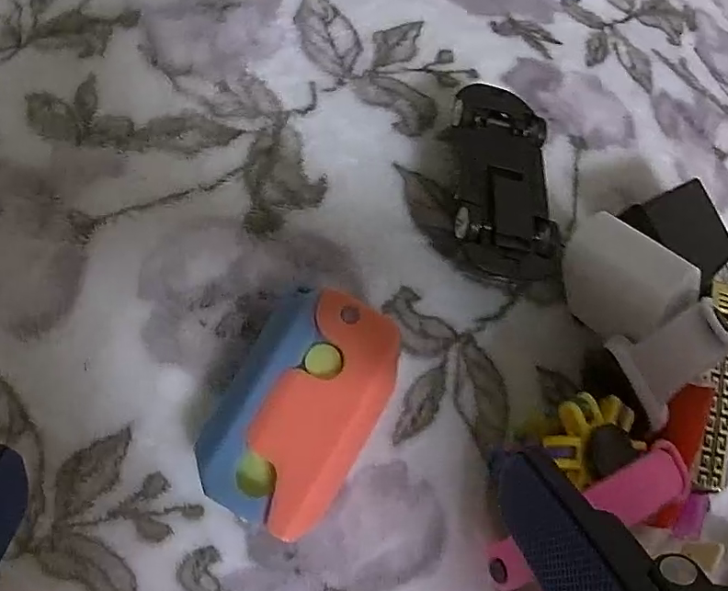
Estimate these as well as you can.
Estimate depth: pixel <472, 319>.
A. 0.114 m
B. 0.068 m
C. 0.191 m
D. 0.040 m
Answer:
C.
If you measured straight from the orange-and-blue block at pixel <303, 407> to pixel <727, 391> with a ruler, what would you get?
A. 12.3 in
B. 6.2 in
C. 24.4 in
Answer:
B.
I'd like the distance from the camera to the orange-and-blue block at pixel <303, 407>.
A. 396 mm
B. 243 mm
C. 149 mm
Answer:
C.
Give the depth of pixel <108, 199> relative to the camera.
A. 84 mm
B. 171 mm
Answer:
B.
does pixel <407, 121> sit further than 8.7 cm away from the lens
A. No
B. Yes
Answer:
B.
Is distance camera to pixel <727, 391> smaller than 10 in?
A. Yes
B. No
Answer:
A.
